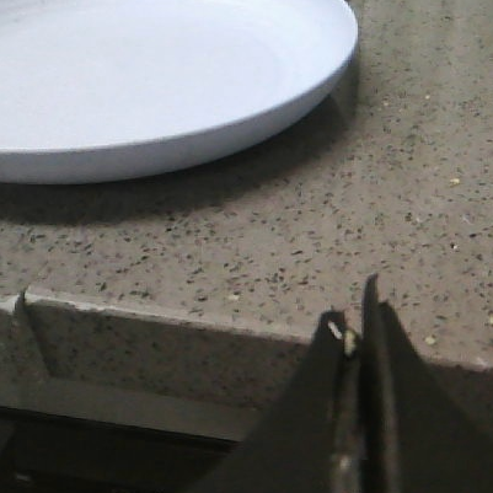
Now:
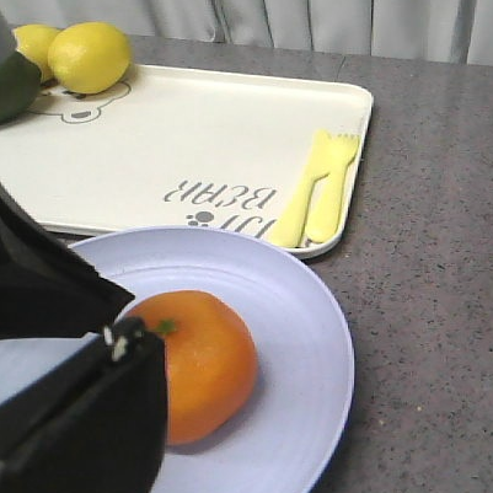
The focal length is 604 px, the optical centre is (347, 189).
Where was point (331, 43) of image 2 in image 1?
out of view
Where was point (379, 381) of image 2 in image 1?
[383, 81]
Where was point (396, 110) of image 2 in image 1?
out of view
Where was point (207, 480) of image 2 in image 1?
[192, 127]
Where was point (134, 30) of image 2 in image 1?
out of view
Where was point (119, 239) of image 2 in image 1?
out of view
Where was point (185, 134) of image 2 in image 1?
out of view
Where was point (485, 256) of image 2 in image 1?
out of view
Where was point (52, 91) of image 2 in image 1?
out of view
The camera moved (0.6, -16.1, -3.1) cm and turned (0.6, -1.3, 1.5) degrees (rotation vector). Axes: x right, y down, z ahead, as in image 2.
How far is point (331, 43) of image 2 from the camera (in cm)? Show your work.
Same point in image 1: out of view, so can't triangulate
Depth by eye ≈ 70.9 cm
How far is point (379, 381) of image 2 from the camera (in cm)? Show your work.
Same point in image 1: (383, 81)
Lens distortion: small
Without the rotation = (383, 81) rotated by (-0.6, 1.3, -1.5) degrees = (394, 86)
Disparity in y = 86 - 381 = -295 px
Pixels from centre = 86 - 189 = -103 px
Depth = (focal length × move down - pixels from centre × move ahead) / disparity = (604 × (-16.1) - (-103) × (-3.1)) / (-295) = (-9724.4 - 319.3) / (-295) = -10043.7 / (-295) = 34.0 cm
